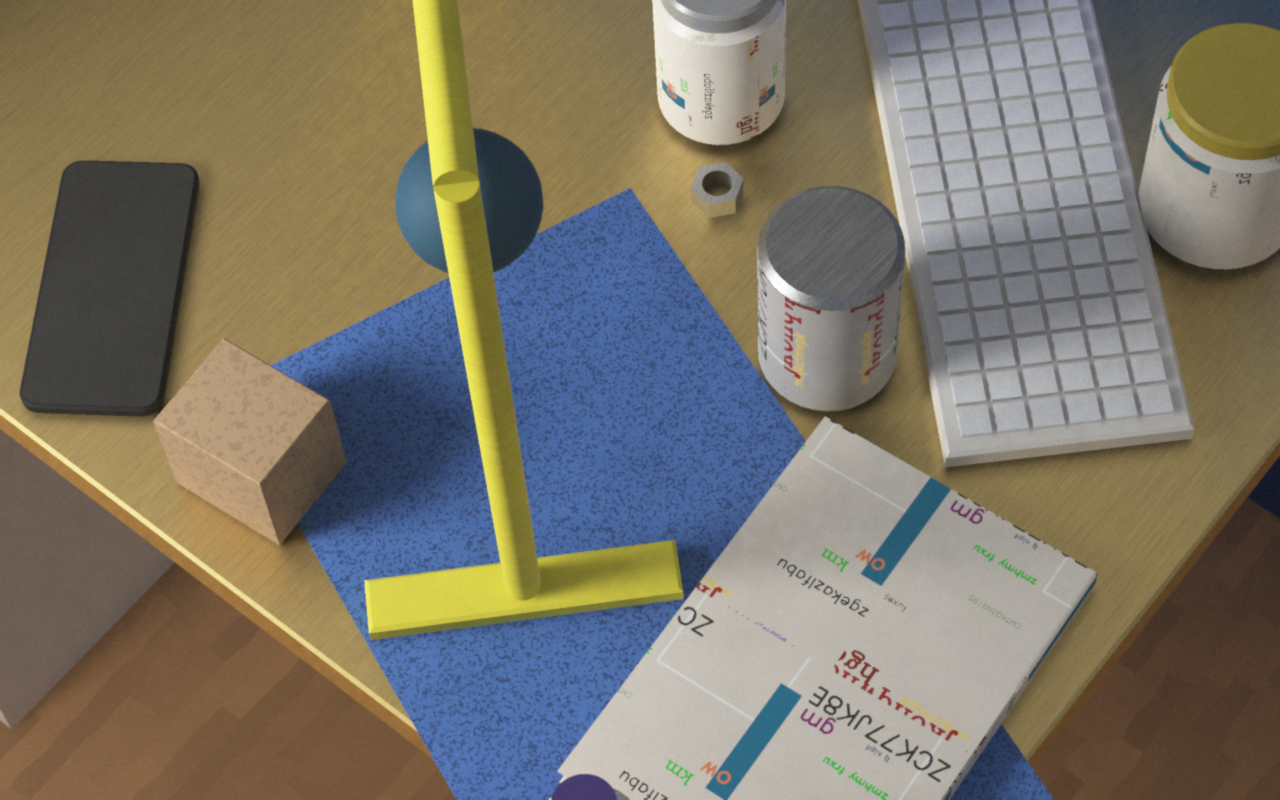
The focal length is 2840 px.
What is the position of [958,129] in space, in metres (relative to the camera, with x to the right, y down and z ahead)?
(0.176, -0.149, 1.569)

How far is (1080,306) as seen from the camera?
1513 millimetres

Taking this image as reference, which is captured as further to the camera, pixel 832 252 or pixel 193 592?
pixel 193 592

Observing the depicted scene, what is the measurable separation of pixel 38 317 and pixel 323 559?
218mm

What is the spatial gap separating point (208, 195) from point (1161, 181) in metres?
0.523

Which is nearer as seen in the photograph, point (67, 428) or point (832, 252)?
point (832, 252)

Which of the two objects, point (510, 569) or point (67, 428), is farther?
point (67, 428)

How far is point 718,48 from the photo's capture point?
150.6cm

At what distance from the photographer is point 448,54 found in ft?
3.780

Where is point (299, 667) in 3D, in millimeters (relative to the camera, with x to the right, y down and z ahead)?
(-267, 210, 2232)

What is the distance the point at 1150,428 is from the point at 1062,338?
2.68 inches

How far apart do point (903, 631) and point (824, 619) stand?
1.57 inches

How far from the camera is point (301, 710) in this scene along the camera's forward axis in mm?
2213

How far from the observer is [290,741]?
220.1 cm

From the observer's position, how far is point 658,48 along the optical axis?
5.070 feet

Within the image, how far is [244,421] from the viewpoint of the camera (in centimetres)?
143.4

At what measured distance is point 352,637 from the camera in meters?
1.448

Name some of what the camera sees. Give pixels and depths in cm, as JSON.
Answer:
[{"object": "phone", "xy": [110, 289], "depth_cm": 154.8}, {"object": "box", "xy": [251, 441], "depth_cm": 142.8}]
